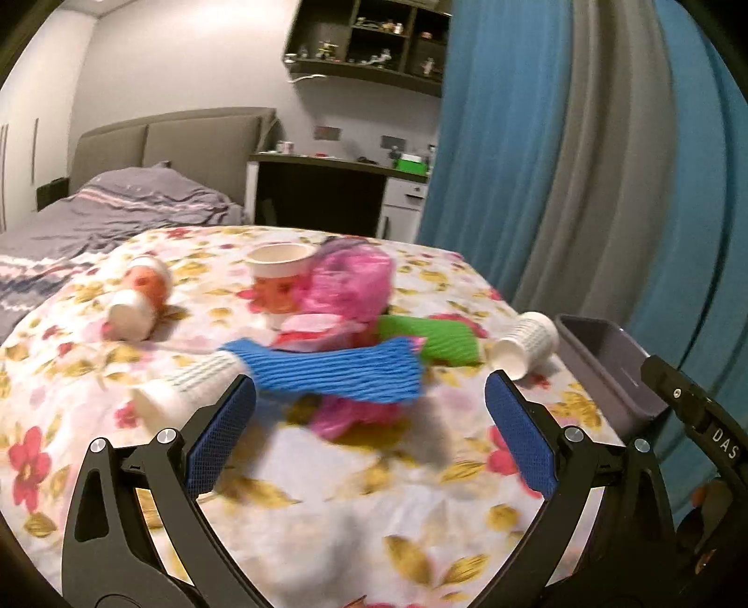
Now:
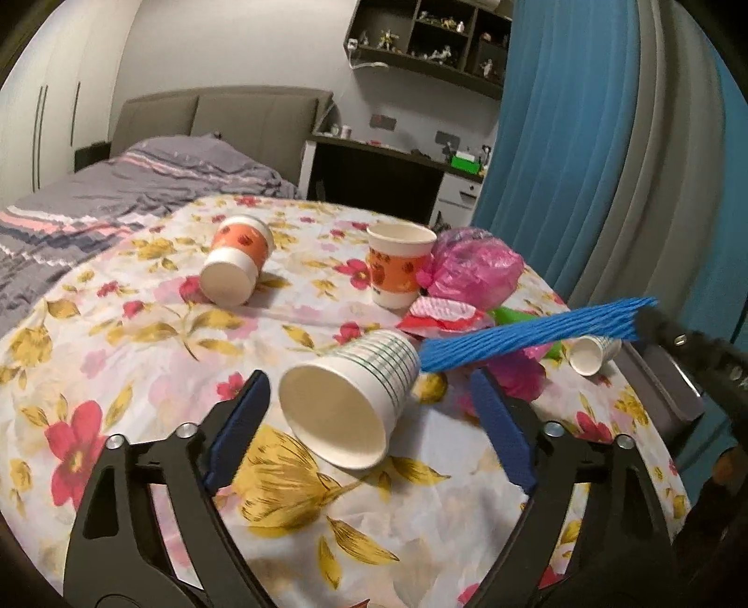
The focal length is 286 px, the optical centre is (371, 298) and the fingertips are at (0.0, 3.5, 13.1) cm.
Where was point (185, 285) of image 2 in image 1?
[106, 324]
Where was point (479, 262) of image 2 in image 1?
[348, 272]
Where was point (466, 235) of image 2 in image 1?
[338, 246]
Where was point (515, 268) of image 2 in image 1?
[380, 276]
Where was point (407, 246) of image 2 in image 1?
[284, 266]
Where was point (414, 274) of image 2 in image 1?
[291, 293]
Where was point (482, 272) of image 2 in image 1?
[351, 282]
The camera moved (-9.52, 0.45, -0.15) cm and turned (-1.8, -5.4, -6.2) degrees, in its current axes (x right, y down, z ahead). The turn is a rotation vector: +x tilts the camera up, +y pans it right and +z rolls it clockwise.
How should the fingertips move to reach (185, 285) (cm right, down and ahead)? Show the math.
Same point in image 1: (106, 324)
Lens distortion: too large to triangulate
Estimated depth: about 25.6 cm
Right of the camera: about -19.6 cm
Down from the camera: about -1.4 cm
From the fingertips = (right, down, depth) - fingertips = (-19.6, -1.4, 25.6) - (0.0, 3.5, 13.1) = (-19.6, -4.9, 12.5) cm
Between the fingers? no
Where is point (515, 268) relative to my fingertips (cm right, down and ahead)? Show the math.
Same point in image 1: (380, 276)
Lens distortion: too large to triangulate
Estimated depth: about 22.5 cm
Right of the camera: about 12.6 cm
Down from the camera: about -2.6 cm
From the fingertips = (right, down, depth) - fingertips = (12.6, -2.6, 22.5) - (0.0, 3.5, 13.1) = (12.6, -6.1, 9.4) cm
Between the fingers? no
